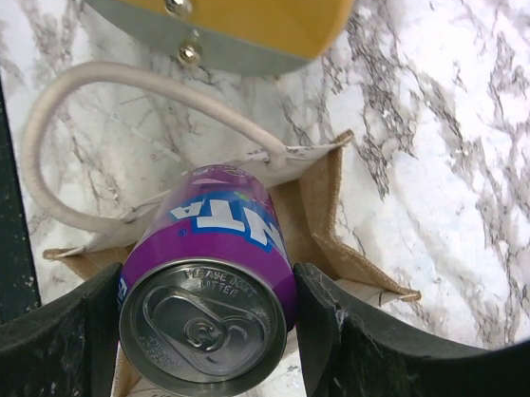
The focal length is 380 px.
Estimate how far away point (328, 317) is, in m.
0.097
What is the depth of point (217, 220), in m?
0.126
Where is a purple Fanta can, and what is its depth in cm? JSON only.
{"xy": [208, 288], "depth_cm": 11.4}
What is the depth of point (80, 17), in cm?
40.0
